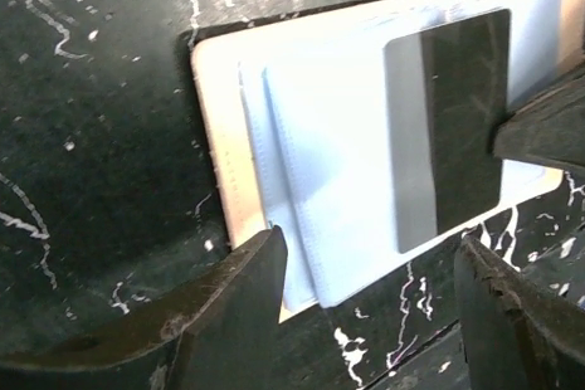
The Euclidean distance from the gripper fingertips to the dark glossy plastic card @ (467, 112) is 7.5 cm.
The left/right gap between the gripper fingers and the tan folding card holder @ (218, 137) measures 4.2 cm to the left.
